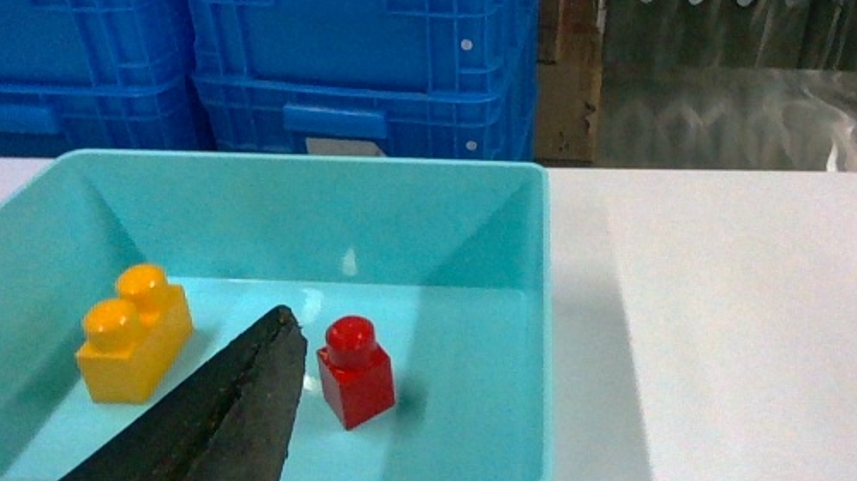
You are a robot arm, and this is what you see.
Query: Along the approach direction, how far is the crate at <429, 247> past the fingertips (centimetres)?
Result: 29.9 centimetres more.
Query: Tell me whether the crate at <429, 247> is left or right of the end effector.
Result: Looks like left.
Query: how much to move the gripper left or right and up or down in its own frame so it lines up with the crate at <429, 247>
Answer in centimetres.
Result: The gripper should go 7.6 centimetres left and 22.3 centimetres down.
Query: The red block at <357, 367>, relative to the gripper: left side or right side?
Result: Confirmed: left.
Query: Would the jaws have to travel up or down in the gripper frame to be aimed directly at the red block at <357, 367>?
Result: Go down.
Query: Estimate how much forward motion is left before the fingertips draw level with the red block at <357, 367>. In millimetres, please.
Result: Estimated 183 millimetres.
